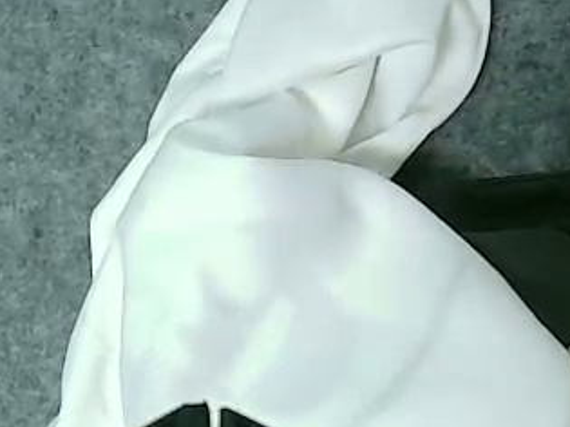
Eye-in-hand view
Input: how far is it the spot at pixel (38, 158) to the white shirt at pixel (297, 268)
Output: approx. 119 mm
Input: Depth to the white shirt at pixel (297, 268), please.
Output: approx. 219 mm
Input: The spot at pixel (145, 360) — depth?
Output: approx. 224 mm
